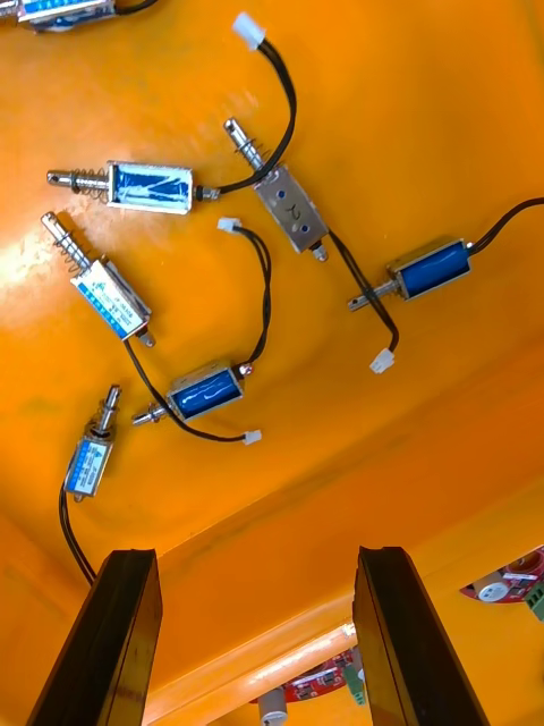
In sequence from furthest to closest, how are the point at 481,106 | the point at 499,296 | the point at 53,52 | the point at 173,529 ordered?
the point at 173,529
the point at 499,296
the point at 481,106
the point at 53,52

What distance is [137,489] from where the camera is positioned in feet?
0.706

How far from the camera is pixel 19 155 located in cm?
16.2

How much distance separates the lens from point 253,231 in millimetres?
180

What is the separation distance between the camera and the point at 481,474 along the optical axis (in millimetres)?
171

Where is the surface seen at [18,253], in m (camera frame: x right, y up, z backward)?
(-0.095, 0.039, -0.173)

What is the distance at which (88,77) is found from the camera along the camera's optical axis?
0.513ft

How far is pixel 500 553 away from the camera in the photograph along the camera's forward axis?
165 millimetres

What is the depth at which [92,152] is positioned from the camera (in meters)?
0.164

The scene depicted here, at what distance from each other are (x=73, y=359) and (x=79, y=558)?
10.0cm

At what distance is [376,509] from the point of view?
184mm

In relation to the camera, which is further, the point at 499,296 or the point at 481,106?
the point at 499,296

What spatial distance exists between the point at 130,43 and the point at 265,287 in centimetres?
9.9

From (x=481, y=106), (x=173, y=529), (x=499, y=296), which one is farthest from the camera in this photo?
(x=173, y=529)

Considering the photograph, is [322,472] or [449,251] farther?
[322,472]

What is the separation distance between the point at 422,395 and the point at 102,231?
0.160 m

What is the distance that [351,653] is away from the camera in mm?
252

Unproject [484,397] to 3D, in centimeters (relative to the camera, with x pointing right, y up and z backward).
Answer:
(10.1, -2.1, -20.1)

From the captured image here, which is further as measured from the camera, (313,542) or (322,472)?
(322,472)

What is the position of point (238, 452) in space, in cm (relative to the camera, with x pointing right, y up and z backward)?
(-1.1, -4.8, -21.4)

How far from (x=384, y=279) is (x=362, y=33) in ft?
0.302

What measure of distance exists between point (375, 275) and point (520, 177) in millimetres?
72

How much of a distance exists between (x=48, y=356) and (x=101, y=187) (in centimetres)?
7.5
